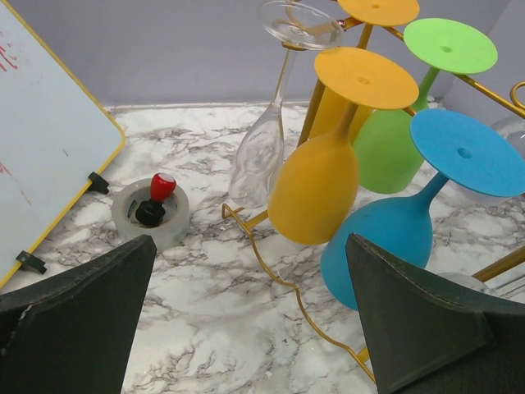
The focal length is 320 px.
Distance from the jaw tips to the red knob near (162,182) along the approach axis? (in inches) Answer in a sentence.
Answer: The forward distance from the fingertips along the gripper's pointing direction to the red knob near (162,182) is 9.3in.
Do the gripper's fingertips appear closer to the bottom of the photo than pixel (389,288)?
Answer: No.
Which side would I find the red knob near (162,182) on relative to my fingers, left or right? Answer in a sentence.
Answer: The red knob near (162,182) is positioned to the gripper's left.
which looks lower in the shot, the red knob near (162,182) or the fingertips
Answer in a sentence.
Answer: The fingertips are lower in the shot.
